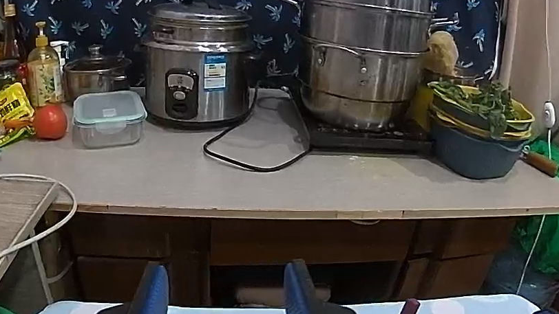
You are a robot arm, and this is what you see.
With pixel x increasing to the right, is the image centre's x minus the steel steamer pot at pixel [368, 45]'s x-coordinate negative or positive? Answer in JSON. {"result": "negative"}
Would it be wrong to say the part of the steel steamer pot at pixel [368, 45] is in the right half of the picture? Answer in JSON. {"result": "no"}
